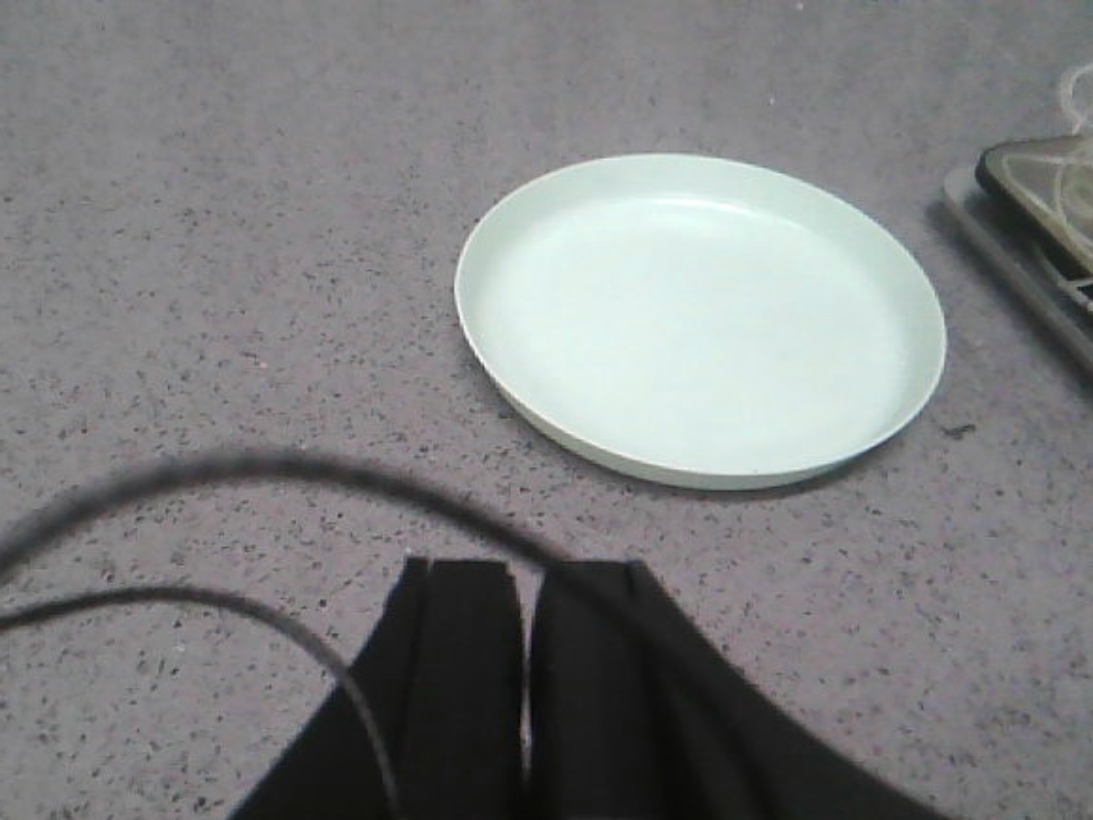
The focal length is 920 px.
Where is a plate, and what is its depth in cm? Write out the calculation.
Position in the image: (701, 321)
Edge pixels: (454, 289), (943, 355)
Size in the image = sqrt((943 - 454)^2 + (355 - 289)^2) = 493 px
Real size ≈ 17.9 cm
Depth = focal length * real size / size in the image = 920 * 17.9 / 493 = 33.4 cm
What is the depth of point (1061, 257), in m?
0.349
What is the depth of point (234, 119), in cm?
46.4
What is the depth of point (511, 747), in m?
0.083
